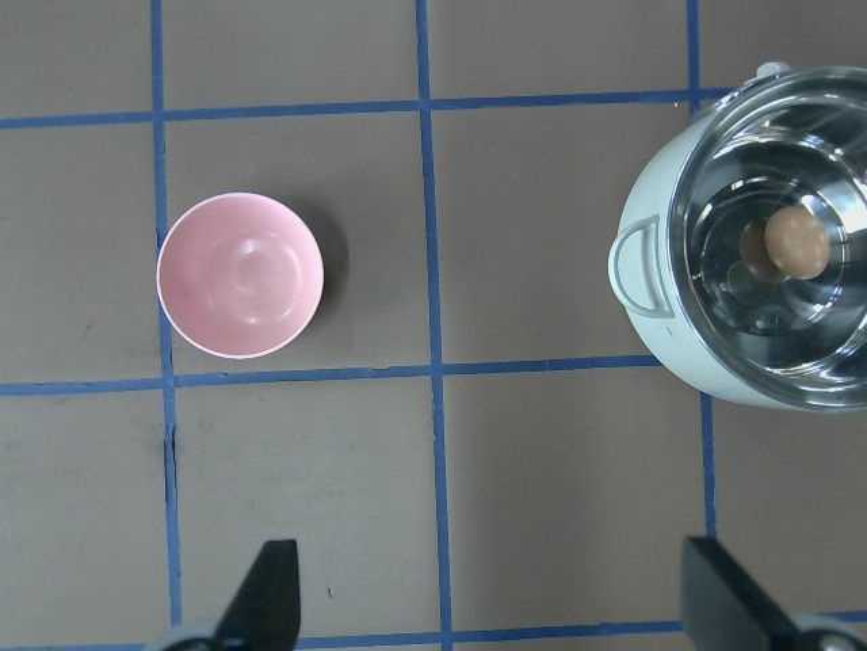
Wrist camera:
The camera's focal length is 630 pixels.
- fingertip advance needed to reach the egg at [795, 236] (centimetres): 32.9
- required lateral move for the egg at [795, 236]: right
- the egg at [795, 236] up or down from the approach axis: up
